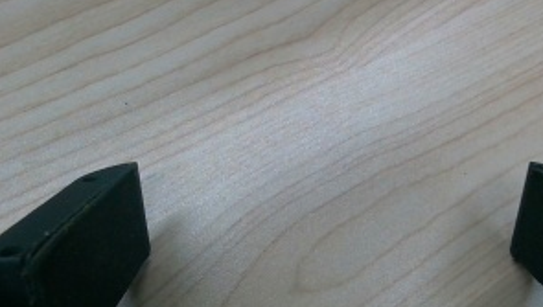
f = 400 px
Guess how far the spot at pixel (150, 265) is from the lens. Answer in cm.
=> 8.7 centimeters
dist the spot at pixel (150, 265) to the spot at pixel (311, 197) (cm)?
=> 3.9 centimeters
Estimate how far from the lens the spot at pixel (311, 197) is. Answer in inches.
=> 3.7 inches
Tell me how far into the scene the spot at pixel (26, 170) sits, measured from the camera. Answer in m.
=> 0.100 meters
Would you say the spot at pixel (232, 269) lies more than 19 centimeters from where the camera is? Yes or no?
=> No
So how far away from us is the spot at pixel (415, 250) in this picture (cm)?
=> 8.5 centimeters
